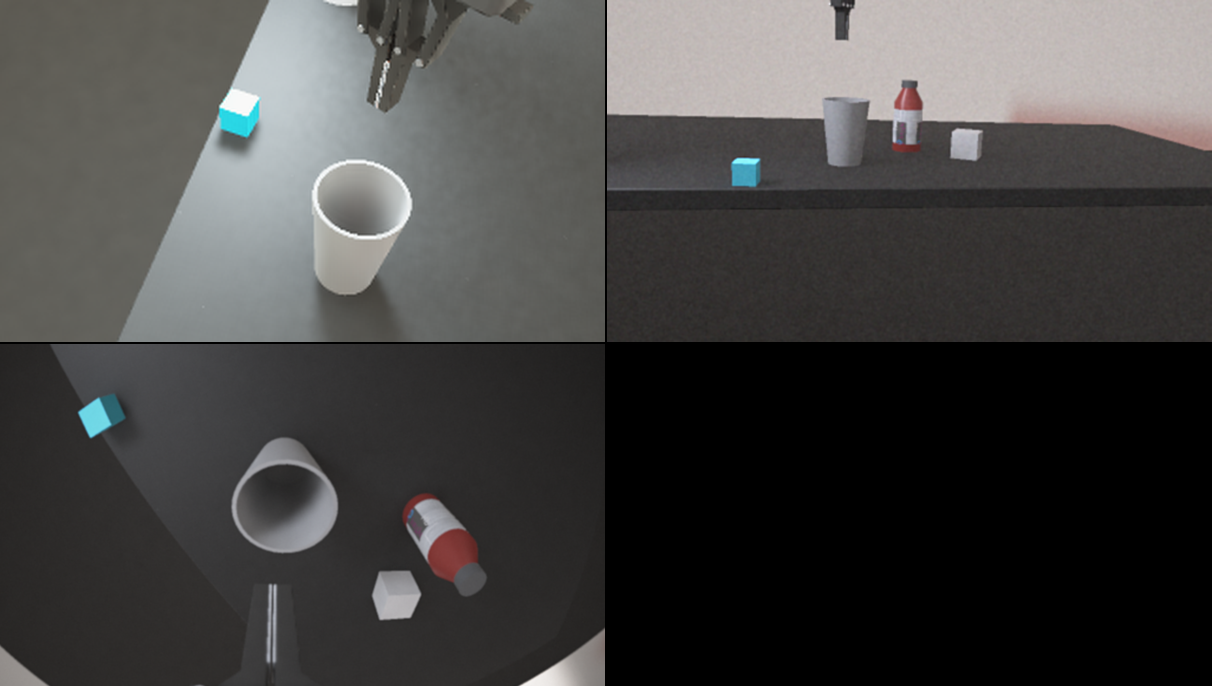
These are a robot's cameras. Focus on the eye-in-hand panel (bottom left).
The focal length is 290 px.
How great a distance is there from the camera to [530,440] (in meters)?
0.292

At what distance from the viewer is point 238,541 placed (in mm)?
345

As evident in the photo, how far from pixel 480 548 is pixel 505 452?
15.1 centimetres

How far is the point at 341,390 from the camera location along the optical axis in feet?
0.865

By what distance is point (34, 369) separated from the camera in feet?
2.497

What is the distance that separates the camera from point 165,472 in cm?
29.3

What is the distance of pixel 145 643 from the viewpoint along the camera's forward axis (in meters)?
1.678

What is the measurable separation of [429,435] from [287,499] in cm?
17.3

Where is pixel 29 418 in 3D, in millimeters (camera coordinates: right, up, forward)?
(-1285, 493, 866)

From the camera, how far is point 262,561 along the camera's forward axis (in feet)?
1.187

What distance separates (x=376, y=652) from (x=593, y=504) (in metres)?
0.531

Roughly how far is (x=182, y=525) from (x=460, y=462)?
0.347m

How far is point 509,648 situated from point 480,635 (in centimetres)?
19.3

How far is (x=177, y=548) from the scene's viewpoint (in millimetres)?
1284

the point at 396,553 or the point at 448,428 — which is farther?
the point at 396,553

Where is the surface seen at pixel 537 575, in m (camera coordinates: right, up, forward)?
(0.465, -0.108, 0.424)

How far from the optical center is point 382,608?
35.8 centimetres

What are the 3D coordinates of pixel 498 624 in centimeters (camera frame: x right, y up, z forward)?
(43.3, -22.8, 49.0)

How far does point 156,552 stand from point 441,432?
1362 mm
